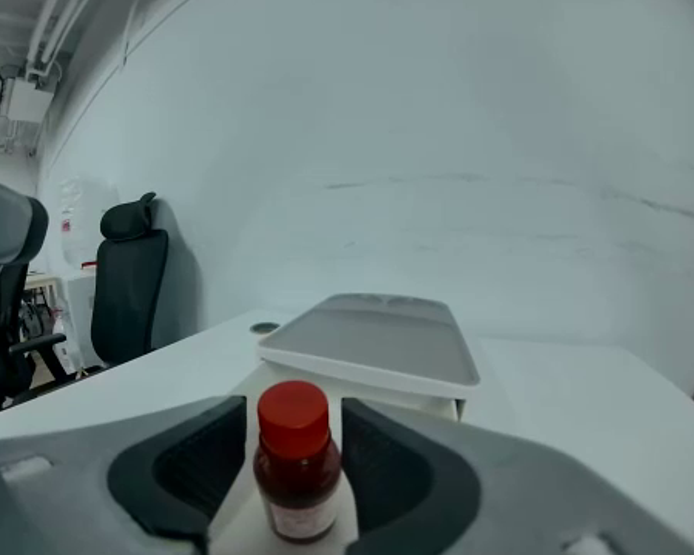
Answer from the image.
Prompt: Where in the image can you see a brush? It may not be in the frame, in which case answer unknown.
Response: unknown

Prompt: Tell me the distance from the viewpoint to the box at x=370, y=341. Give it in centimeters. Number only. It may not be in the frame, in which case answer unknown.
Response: 24.4

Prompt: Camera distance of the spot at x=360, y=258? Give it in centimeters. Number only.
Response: 51.9

